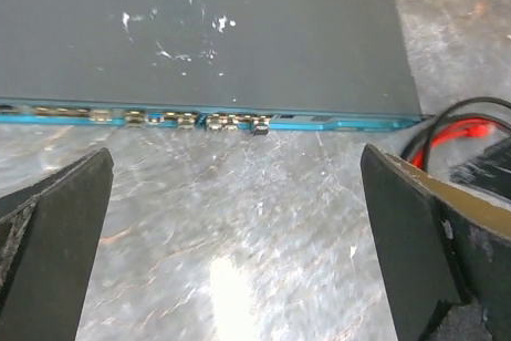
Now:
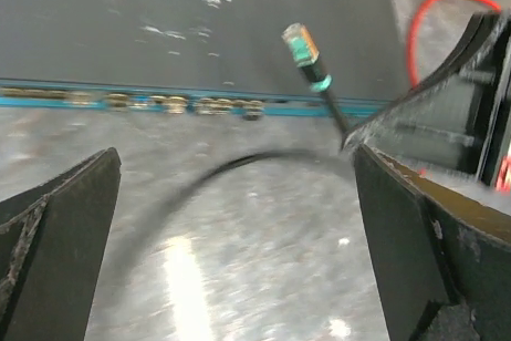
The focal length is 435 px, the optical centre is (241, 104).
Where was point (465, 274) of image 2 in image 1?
on the gripper
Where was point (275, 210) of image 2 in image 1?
[283, 220]
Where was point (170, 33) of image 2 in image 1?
[181, 57]
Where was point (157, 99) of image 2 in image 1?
[170, 115]
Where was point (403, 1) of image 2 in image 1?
[414, 19]
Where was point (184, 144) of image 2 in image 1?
[196, 157]
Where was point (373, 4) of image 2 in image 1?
[378, 23]
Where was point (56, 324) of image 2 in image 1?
on the gripper
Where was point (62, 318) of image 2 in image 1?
on the gripper
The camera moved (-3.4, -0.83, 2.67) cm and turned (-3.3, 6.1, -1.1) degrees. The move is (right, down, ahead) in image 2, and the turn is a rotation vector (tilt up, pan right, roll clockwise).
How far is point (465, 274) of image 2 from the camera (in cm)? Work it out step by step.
In image 1: it moves with the camera, so can't triangulate
Depth by eye ≈ 7.7 cm
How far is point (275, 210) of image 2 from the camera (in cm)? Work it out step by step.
In image 1: (283, 220)
Lens distortion: small
Without the rotation = (283, 220) rotated by (3.3, -6.1, 1.1) degrees = (234, 193)
Disparity in x = 234 − 275 = -41 px
Pixels from centre = 234 − 241 = -7 px
Depth = (focal length × move right − pixels from centre × move ahead) / disparity = (435 × (-3.4) − (-7) × 2.67) / (-41) = (-1479 − (-18.69)) / (-41) = -1460.31 / (-41) = 35.6 cm
